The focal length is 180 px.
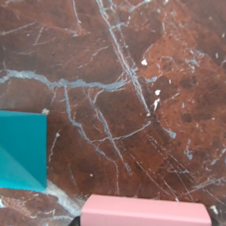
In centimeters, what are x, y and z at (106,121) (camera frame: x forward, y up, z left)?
(9.9, -0.5, 0.3)

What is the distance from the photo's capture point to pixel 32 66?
0.11m

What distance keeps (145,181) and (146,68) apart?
2.18 inches

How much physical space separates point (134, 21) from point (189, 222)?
0.308 ft

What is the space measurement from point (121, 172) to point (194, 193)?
4.0 cm

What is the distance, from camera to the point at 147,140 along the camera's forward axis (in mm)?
94

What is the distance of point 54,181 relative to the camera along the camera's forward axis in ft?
0.35

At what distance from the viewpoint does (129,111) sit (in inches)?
3.77

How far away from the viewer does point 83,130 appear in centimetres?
10.2

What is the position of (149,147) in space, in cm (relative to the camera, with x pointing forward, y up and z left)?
(9.4, -1.7, -2.0)

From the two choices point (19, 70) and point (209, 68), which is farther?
point (19, 70)

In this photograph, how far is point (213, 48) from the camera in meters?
0.09

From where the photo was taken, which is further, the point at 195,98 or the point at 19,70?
the point at 19,70

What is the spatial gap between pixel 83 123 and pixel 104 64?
31 millimetres

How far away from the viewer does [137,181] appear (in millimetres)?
96

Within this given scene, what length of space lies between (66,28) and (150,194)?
0.09m

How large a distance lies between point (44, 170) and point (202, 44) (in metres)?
0.10

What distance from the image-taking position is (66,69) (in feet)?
0.34

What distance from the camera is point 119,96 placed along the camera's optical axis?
9.7 cm

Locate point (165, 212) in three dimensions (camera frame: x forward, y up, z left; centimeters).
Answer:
(8.2, -4.4, -2.5)
